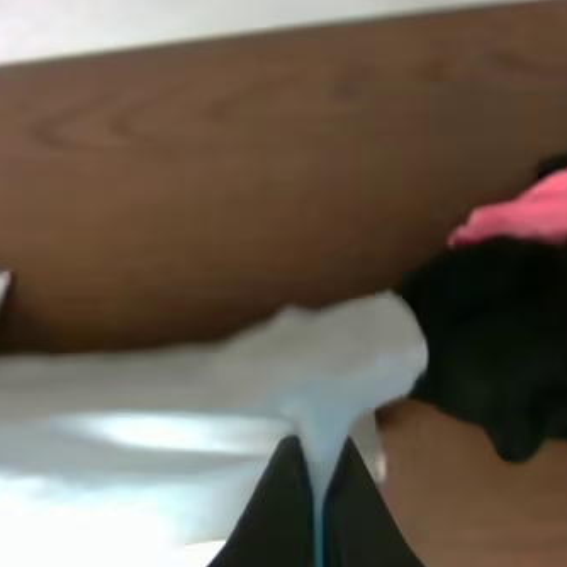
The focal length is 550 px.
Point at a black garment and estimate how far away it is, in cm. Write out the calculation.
Position in the image: (508, 297)
Opposite edges: (509, 238), (509, 460)
Apparent size = 460 - 238 = 222 px
Actual size ≈ 16.0 cm
Distance from the camera = focal length * actual size / apparent size = 550 * 16.0 / 222 = 39.6 cm
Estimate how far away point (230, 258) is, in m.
0.516
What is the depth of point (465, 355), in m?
0.393
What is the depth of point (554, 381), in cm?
38.1
